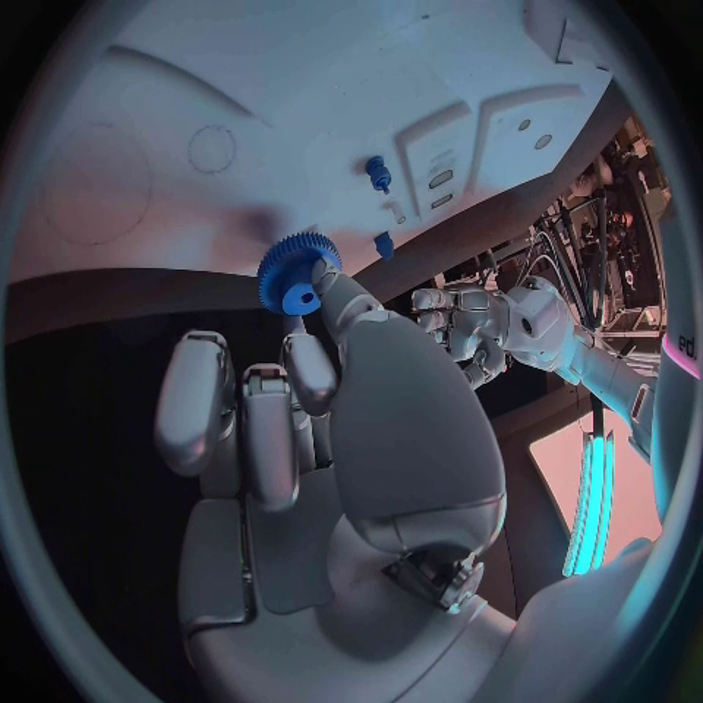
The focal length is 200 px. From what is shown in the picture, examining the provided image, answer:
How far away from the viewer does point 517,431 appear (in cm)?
187.6

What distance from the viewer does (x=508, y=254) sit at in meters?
0.928

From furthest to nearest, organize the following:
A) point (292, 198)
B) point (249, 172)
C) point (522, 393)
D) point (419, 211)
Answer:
point (522, 393), point (419, 211), point (292, 198), point (249, 172)

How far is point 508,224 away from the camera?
326mm

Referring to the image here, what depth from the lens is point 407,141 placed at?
9.6 centimetres

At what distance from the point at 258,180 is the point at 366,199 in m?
0.092

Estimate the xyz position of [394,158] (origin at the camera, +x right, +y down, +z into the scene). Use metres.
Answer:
(0.034, -0.109, 0.112)

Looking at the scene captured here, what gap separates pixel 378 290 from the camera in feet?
1.586

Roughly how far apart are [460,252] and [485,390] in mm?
2722

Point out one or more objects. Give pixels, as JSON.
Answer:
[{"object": "toothed gear", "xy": [298, 274]}]

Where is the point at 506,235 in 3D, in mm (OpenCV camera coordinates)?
(437, -254, 398)

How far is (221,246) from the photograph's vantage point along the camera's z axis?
0.402 feet

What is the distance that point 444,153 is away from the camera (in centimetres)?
10.7

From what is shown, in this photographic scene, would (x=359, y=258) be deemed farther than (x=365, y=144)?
Yes

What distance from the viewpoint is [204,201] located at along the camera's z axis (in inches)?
3.24

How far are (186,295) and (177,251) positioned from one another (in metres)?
0.067

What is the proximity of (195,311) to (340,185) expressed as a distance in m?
0.185

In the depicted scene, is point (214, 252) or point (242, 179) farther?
point (214, 252)
